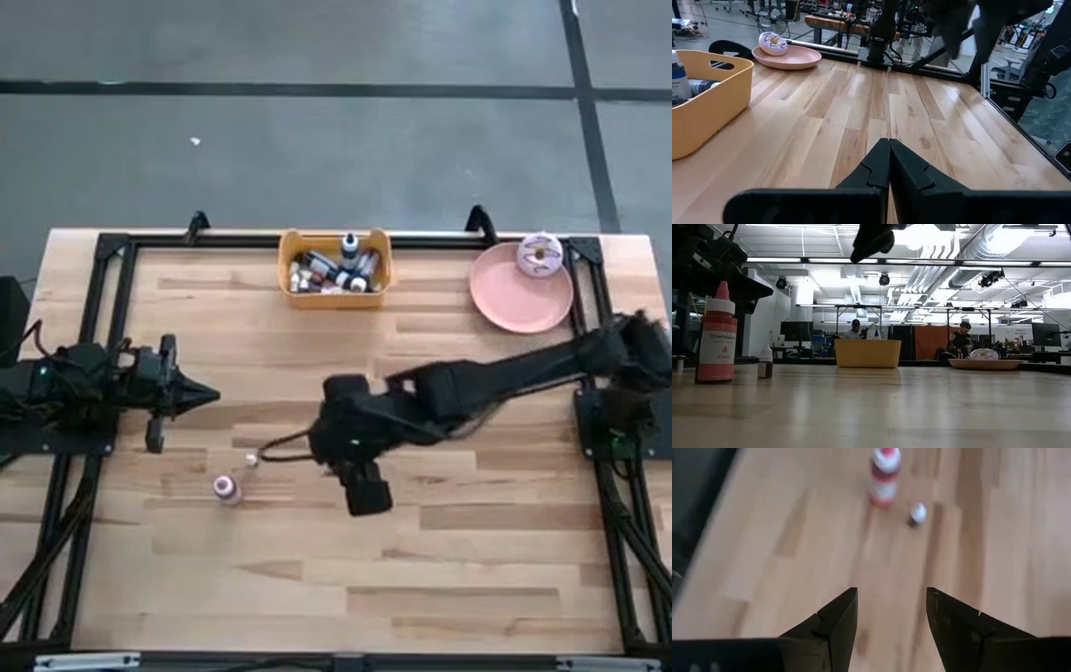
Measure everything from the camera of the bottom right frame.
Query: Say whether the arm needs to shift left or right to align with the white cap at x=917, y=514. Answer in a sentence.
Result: It's right for the white cap at x=917, y=514.
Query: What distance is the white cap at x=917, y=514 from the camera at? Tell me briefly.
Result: Roughly 26.3 centimeters.
